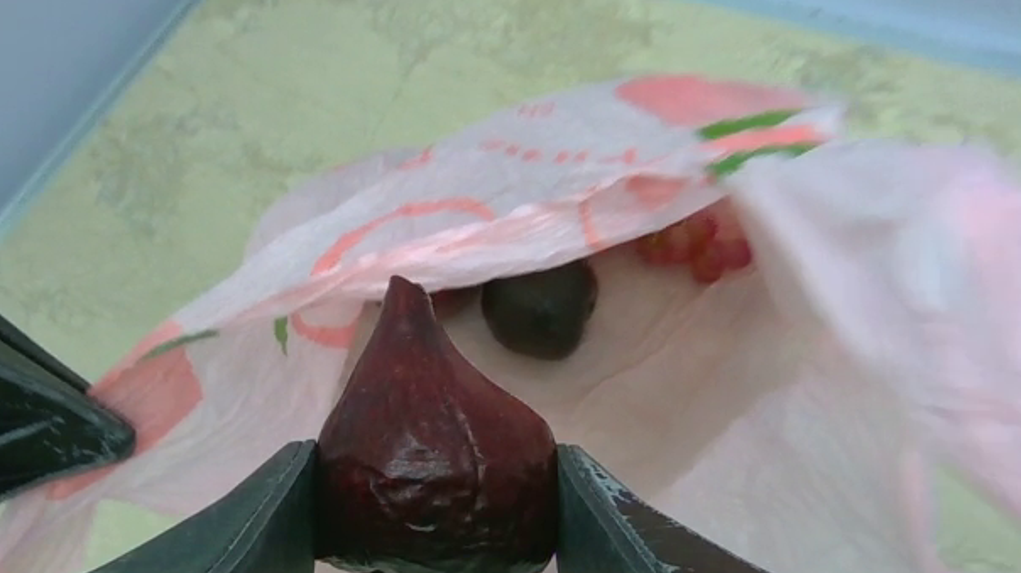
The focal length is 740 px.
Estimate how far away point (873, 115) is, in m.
0.454
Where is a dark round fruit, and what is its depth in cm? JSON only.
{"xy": [540, 308], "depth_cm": 39.5}
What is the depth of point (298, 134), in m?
0.545
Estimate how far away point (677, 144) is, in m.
0.233
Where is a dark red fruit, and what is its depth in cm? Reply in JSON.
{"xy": [438, 455], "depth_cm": 12.4}
